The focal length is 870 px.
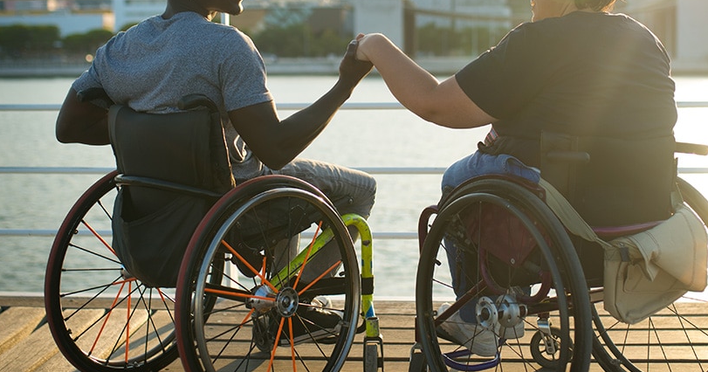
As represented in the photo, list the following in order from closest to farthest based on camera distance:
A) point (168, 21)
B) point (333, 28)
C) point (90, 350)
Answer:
point (168, 21), point (90, 350), point (333, 28)

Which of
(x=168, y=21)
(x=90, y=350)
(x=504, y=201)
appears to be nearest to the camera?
(x=504, y=201)

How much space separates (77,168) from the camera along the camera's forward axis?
271cm

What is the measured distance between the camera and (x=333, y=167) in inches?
75.0

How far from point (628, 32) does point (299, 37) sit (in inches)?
2451

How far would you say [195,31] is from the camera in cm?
164

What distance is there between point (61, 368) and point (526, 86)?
124 cm

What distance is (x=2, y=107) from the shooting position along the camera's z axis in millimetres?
2675

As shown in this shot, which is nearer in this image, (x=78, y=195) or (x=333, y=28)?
(x=78, y=195)

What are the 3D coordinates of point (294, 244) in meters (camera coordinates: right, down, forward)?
(-0.13, 0.12, 1.88)

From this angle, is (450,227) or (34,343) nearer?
(450,227)

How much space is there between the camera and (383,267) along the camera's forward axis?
9626 millimetres

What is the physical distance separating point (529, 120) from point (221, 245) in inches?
23.9

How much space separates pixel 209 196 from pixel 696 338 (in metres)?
1.26

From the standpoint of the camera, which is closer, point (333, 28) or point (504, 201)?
point (504, 201)

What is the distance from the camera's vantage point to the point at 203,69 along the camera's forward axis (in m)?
1.61

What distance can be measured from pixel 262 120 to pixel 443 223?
1.24ft

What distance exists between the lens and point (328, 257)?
187cm

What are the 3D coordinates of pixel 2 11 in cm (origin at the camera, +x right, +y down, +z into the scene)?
(-3045, -1510, 7683)

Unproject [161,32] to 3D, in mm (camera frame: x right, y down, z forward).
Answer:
(-368, -293, 1683)

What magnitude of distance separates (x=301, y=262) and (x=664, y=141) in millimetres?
734

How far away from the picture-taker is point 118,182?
1686 millimetres

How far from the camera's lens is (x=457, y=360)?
1.75 meters
